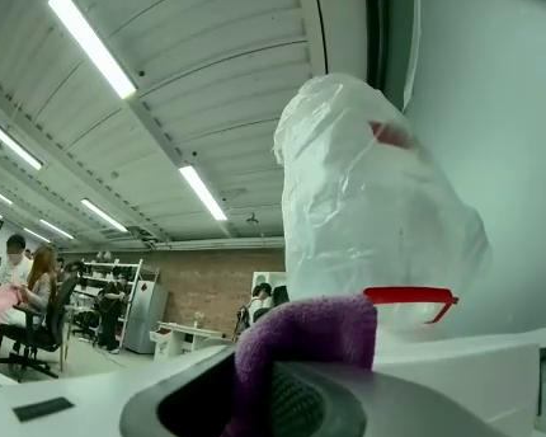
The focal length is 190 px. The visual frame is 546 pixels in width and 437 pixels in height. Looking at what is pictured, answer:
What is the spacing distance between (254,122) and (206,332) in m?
3.097

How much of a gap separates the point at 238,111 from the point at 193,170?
836 mm

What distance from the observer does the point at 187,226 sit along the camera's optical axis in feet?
12.796

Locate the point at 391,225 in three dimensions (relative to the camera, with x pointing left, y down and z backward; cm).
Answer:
(-11.7, 0.4, -17.7)

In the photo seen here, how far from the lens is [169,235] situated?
4249 millimetres

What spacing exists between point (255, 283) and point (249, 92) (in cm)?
280.3

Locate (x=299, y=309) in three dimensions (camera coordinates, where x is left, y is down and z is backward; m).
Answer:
(-0.013, 0.043, -0.085)

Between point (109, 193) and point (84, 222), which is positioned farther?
point (84, 222)

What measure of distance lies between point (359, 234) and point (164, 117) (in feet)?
8.007

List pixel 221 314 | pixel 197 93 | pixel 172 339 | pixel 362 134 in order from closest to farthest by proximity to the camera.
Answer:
pixel 362 134
pixel 197 93
pixel 172 339
pixel 221 314

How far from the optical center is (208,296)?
11.066 ft

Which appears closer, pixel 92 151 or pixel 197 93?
pixel 197 93

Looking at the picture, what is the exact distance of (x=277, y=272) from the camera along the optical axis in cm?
330.6

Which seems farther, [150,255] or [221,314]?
[150,255]

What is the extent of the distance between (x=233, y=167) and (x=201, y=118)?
779mm

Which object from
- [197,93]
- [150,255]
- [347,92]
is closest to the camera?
[347,92]

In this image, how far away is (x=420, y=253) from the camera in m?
0.163

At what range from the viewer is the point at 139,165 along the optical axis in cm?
245.9

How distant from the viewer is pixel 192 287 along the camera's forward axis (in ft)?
11.574

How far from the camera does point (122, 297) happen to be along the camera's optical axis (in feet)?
9.599

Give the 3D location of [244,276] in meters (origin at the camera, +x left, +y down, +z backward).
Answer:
(0.534, 1.090, -3.494)

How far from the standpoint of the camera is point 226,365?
7.5 centimetres

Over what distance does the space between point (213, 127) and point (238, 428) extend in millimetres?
2395
